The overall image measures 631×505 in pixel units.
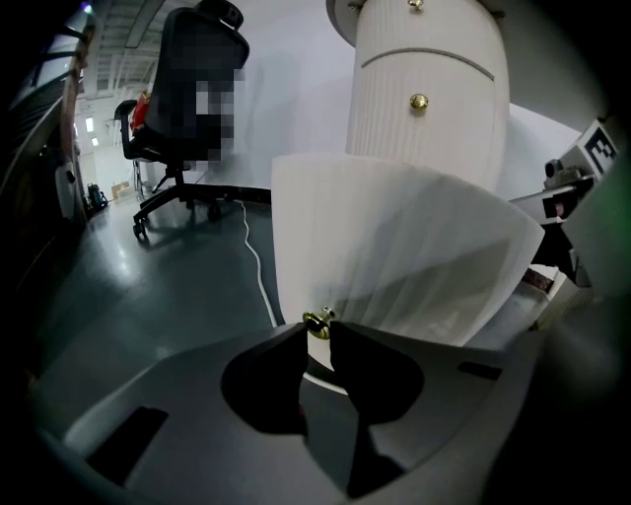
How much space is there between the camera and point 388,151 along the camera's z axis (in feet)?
0.658

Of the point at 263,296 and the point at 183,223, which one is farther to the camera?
the point at 183,223

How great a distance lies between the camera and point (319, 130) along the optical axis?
58.2 centimetres

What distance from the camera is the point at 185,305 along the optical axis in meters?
0.241

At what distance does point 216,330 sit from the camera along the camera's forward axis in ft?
0.698

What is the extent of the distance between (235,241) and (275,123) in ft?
2.242

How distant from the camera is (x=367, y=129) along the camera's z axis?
0.717 ft

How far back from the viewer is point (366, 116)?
0.208 meters

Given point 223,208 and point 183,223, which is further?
point 223,208

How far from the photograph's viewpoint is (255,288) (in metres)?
0.310

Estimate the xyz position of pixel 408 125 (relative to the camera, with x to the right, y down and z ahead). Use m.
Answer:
(0.138, -0.192, 0.163)

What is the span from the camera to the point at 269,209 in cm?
79.4

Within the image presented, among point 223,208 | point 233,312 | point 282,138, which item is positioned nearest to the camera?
point 233,312

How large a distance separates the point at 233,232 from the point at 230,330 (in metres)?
0.417

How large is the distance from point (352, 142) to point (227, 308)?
0.435 m

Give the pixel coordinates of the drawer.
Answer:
[394,247]

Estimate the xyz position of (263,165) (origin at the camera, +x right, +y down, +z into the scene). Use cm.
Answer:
(-31.9, -51.9, 78.2)

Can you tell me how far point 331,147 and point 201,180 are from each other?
4.012ft
